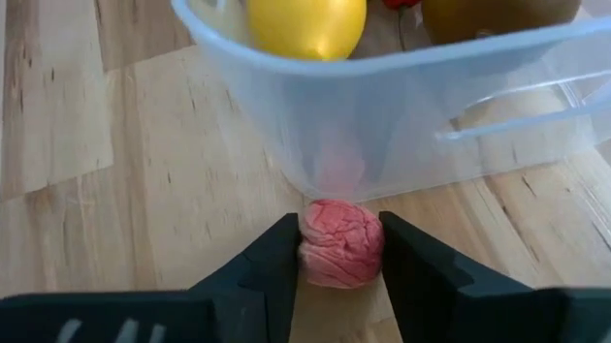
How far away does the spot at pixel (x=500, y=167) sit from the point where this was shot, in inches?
The depth is 4.8 in.
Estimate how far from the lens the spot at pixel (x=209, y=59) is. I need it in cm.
15.2 cm or so.
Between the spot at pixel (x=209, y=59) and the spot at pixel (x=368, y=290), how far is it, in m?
It comes to 0.126 m.
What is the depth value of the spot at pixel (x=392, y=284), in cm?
9.0 cm, roughly.
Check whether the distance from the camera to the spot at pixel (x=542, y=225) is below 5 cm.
no
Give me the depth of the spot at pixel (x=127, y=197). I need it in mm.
131 mm or so.
